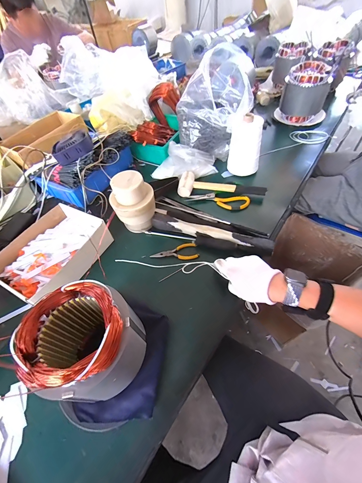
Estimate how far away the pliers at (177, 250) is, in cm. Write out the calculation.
Edge pixels: (150, 257), (196, 246)
Physical size across the line of sight ~ 12.2 cm
Apparent size = sqrt((196 - 150)**2 + (257 - 246)**2) = 47 px
Focal length ~ 220 px
Distance from the camera = focal length * physical size / apparent size = 220 * 12.2 / 47 = 57.1 cm
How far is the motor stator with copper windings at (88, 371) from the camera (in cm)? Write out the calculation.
Edge pixels: (9, 343), (146, 343)
Physical size across the line of sight ~ 21.9 cm
Apparent size = 146 - 9 = 137 px
Distance from the camera = focal length * physical size / apparent size = 220 * 21.9 / 137 = 35.2 cm
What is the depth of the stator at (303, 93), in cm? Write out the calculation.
Edge pixels: (310, 60), (295, 126)
Physical size across the line of sight ~ 26.4 cm
Apparent size = sqrt((310 - 295)**2 + (126 - 60)**2) = 68 px
Distance from the camera = focal length * physical size / apparent size = 220 * 26.4 / 68 = 85.4 cm
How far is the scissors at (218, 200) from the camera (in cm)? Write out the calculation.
Edge pixels: (186, 198), (250, 204)
Physical size across the line of sight ~ 19.2 cm
Apparent size = sqrt((250 - 186)**2 + (204 - 198)**2) = 64 px
Distance from the camera = focal length * physical size / apparent size = 220 * 19.2 / 64 = 66.0 cm
